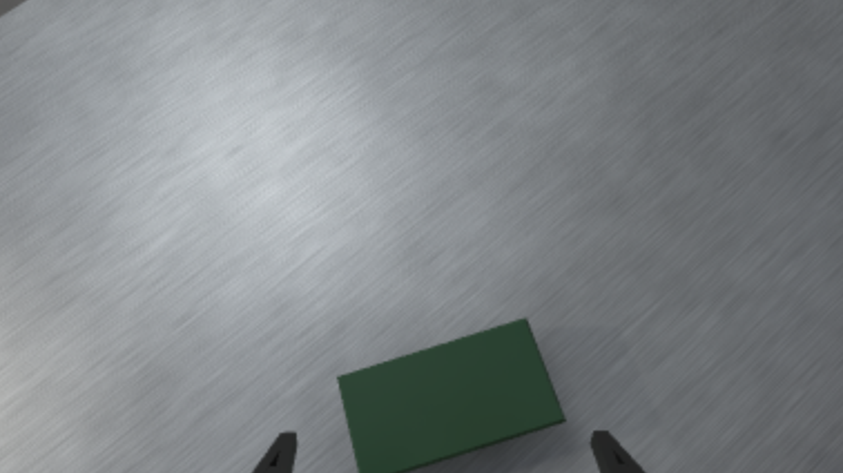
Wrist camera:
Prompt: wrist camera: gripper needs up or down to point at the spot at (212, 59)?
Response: Up, toward the spot at (212, 59).

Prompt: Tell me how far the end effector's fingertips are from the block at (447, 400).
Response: Estimated at 2.7 in.

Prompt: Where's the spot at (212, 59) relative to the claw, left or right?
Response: Left, that's it.

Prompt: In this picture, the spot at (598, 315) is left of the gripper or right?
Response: Pretty sure it's right.

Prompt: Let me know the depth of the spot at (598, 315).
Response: 9.0 in from the camera.

